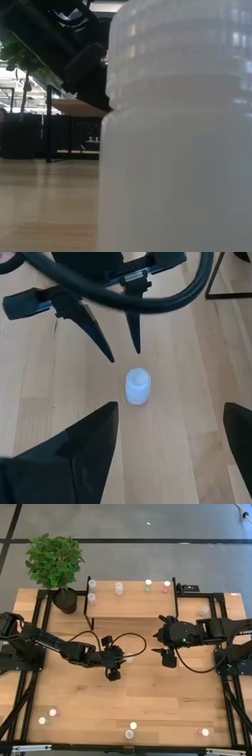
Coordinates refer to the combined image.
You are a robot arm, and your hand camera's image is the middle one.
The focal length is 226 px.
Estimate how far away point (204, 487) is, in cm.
29.4
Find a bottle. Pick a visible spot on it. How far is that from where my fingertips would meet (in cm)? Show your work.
Where the fingertips would meet: pixel (173, 414), depth ~ 10.9 cm
Bottle: pixel (138, 386), depth ~ 28.4 cm
Forward = object depth - fingertip depth = 28.4 - 10.9 = 17.5 cm
Right of the fingertips ~ -2.6 cm
Down from the fingertips ~ -0.5 cm
Distance = sqrt(forward**2 + right**2 + down**2) = sqrt(17.5**2 + (-2.6)**2 + (-0.5)**2) = 17.7 cm
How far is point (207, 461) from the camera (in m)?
0.309
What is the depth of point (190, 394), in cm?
34.8
